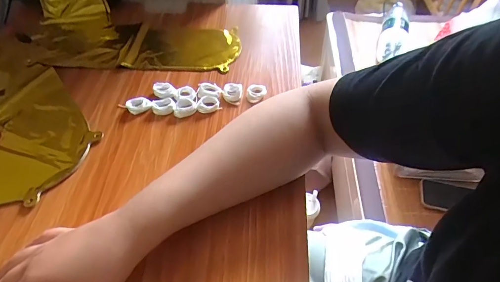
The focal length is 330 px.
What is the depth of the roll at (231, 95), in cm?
48.0
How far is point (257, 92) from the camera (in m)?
0.471
